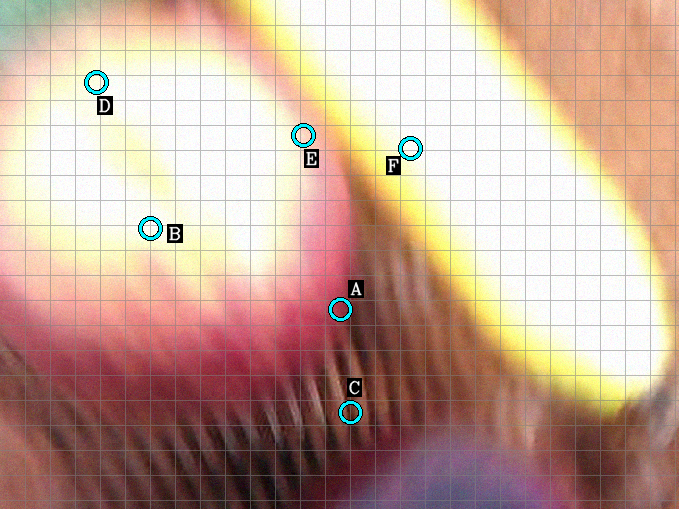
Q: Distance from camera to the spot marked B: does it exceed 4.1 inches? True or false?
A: true
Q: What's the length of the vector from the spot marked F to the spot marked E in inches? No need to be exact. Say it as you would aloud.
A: one inch
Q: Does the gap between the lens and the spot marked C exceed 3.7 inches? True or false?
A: true
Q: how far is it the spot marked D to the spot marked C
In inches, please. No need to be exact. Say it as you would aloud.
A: four inches
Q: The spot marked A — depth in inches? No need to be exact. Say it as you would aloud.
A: seven inches
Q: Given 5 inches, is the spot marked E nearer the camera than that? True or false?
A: false
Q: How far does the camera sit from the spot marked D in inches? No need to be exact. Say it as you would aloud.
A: seven inches
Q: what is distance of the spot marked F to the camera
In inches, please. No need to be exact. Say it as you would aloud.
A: seven inches
